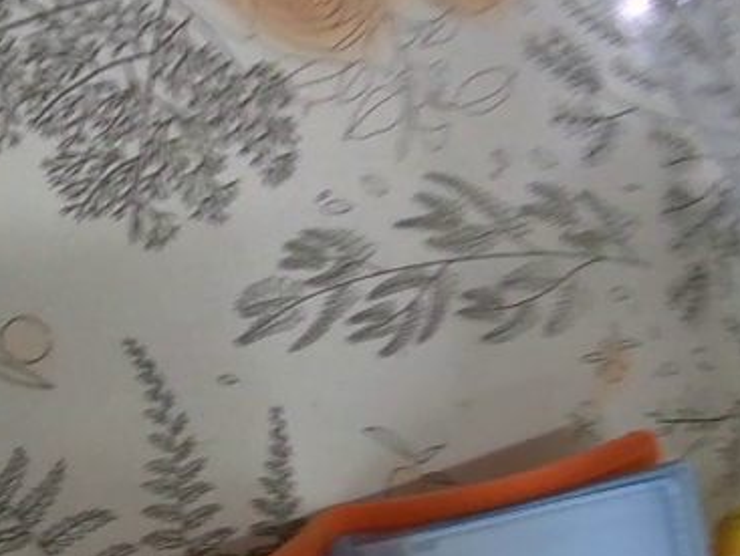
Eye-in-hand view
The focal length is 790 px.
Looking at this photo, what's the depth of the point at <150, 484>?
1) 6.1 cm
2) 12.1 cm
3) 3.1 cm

2

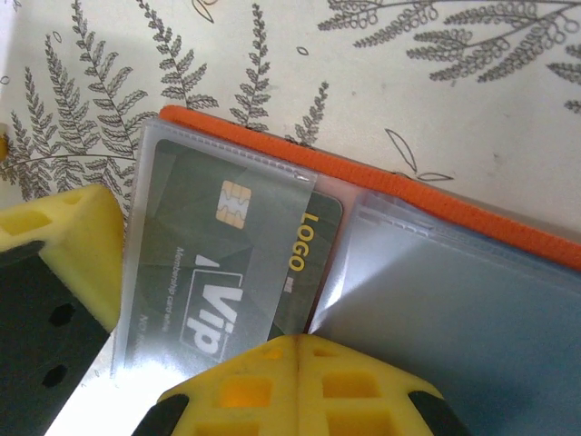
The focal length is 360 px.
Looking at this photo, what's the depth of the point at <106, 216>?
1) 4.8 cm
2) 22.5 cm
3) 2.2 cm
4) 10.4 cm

4

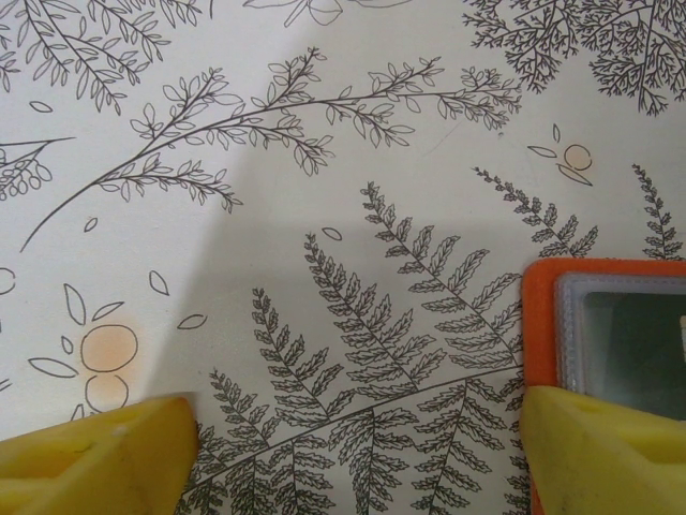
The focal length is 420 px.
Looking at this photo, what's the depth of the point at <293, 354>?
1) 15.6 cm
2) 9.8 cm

2

